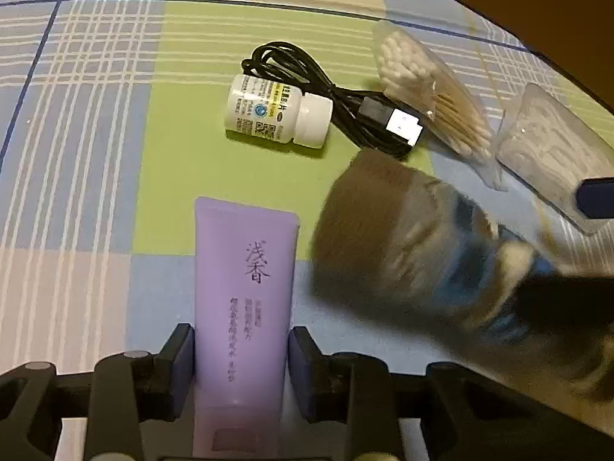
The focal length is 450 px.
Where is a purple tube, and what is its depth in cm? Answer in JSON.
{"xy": [255, 370], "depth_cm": 13.9}
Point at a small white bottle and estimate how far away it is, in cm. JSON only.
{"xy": [262, 108], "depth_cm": 19.6}
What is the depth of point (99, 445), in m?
0.065
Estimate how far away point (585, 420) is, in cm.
16.9
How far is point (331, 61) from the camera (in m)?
0.246
